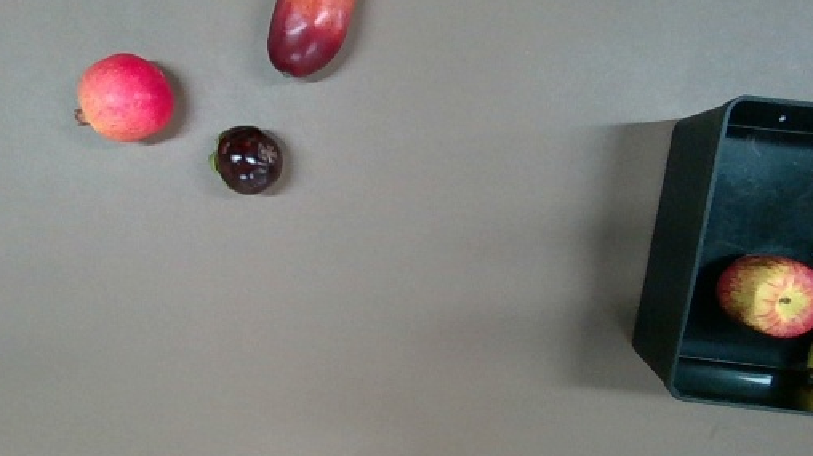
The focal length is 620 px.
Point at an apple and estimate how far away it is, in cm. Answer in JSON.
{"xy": [770, 296], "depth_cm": 51.6}
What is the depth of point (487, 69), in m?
0.562
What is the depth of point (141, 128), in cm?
54.3
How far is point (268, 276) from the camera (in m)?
0.609
